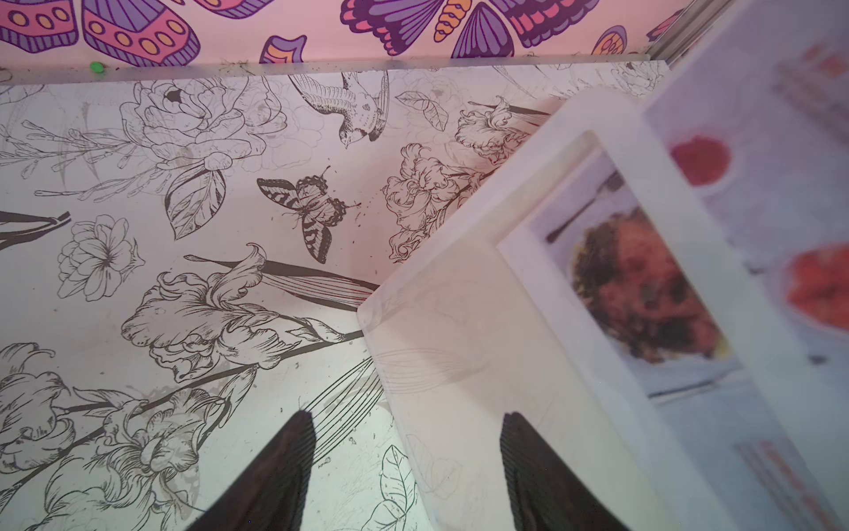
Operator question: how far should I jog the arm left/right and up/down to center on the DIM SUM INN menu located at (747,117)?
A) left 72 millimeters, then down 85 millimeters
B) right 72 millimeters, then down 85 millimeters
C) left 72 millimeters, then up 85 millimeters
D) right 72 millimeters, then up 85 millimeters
D)

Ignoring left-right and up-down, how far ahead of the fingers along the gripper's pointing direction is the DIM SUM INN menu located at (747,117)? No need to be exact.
7 millimeters

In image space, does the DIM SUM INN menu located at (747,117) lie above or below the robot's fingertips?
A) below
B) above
B)

